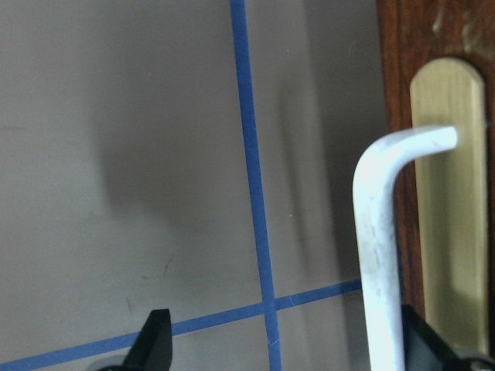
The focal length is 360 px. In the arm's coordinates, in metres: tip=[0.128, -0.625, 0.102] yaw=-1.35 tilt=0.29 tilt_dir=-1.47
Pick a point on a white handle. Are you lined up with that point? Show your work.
White handle: pixel (384, 158)
Going straight down, the gripper lands at: (226, 245)
Offset right in the image ≈ 0.024 m
Offset up in the image ≈ 0.070 m
Image right, in the arm's axes = (cos(yaw), sin(yaw)) = (cos(-1.35), sin(-1.35)) = (0.219, -0.976)
Image up, in the arm's axes = (-sin(yaw), cos(yaw)) = (0.976, 0.219)
Move = offset right × image right + offset up × image up = 0.024 × (0.219, -0.976) + 0.070 × (0.976, 0.219) = (0.074, -0.008) m
Goal = tip + move = (0.128, -0.625) + (0.074, -0.008) = (0.202, -0.633) m
Distance to move = √(0.074² + (-0.008)²) = 0.074 m
Lined up (within 0.02 m)? 0.074 ≥ 0.02, so no
